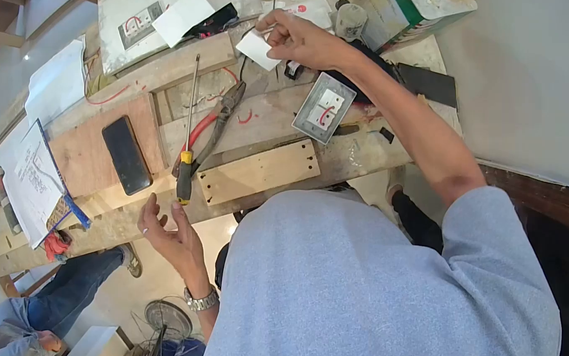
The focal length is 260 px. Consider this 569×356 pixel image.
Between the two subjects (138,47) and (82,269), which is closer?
(138,47)

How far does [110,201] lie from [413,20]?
76.2cm

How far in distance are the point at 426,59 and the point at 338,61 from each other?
1.123ft

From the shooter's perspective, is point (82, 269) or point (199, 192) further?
point (82, 269)

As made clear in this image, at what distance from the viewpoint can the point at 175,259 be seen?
1.281 feet

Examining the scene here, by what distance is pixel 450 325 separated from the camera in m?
0.152

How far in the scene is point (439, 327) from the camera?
155 mm

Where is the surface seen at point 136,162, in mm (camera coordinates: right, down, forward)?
(-313, -38, 480)

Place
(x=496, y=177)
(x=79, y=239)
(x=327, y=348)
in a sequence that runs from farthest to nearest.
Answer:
(x=79, y=239)
(x=496, y=177)
(x=327, y=348)

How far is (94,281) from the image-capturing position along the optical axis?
114.4cm

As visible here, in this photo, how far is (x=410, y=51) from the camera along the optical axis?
0.507 metres

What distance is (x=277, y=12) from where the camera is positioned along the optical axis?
0.346 metres

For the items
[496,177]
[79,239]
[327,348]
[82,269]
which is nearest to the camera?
[327,348]

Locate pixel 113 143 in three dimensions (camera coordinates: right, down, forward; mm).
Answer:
(-378, -85, 475)

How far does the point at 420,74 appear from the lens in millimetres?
510

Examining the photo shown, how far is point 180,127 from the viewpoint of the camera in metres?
0.490

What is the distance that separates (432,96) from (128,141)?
0.677 m

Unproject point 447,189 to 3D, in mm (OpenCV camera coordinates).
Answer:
(241, 12, 325)

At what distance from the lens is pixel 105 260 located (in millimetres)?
1306

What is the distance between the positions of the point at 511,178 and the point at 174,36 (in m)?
0.779

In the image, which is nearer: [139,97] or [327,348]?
[327,348]

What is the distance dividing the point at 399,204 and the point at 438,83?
111.1 centimetres

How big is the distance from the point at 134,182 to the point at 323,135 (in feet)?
1.342
